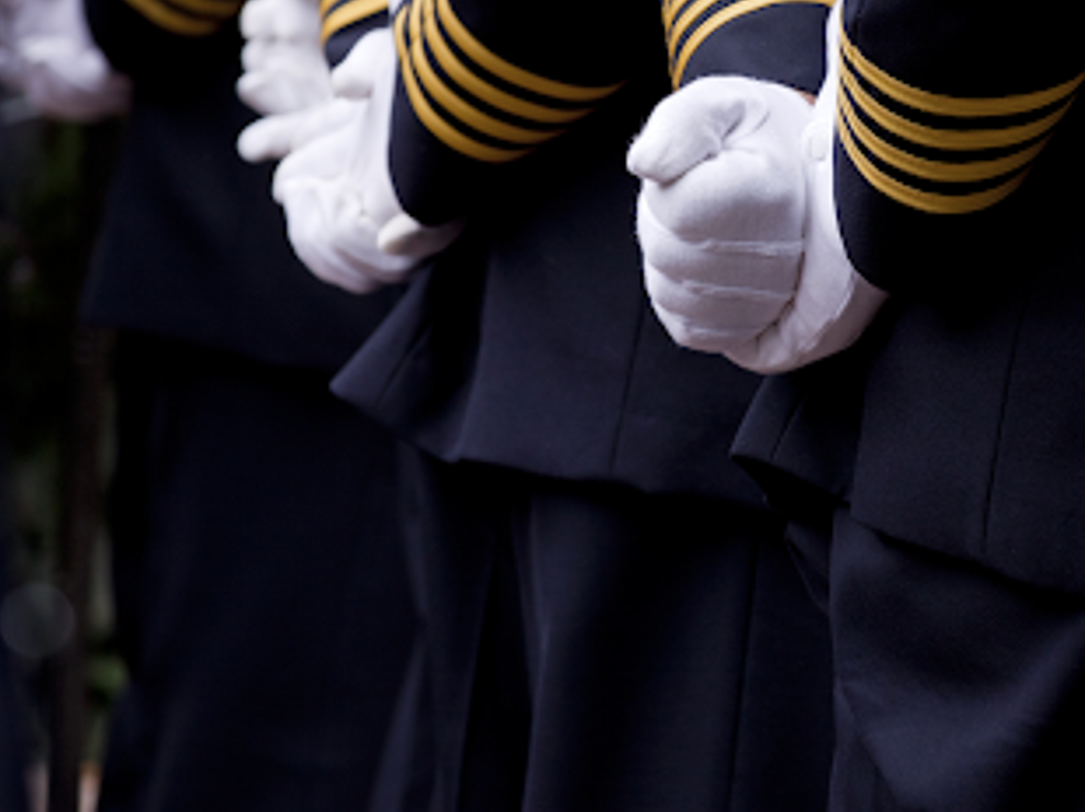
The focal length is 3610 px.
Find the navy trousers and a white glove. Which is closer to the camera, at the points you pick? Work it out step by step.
Navy trousers: pixel (617, 652), depth ≈ 170.8 cm
White glove: pixel (750, 225), depth ≈ 146.7 cm
Comparison: 146.7 < 170.8
Answer: white glove
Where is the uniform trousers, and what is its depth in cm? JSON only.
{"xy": [1041, 694], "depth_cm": 141.6}
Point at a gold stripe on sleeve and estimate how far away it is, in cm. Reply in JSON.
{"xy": [950, 99], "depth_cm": 140.5}
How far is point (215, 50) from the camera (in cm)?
216.4
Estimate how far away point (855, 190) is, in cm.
144.7
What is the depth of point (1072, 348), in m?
1.420
